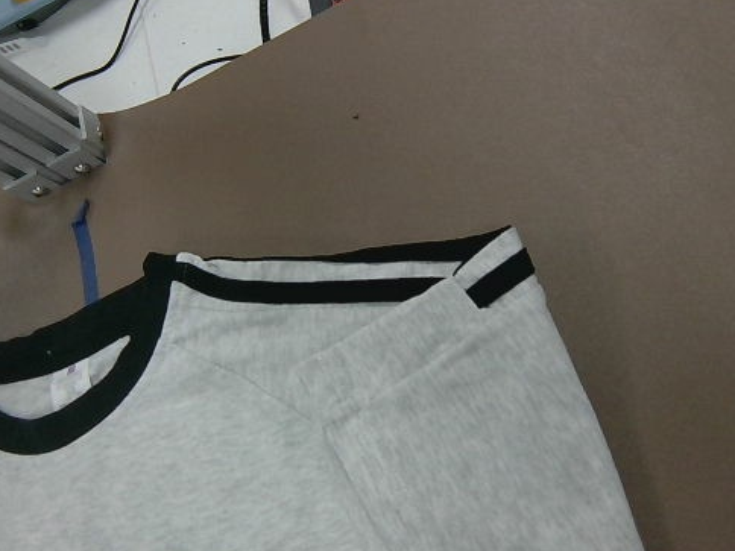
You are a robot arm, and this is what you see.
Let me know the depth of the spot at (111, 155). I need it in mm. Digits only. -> 439
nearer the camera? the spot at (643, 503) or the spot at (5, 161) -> spot at (643, 503)
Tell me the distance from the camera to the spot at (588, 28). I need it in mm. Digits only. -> 351
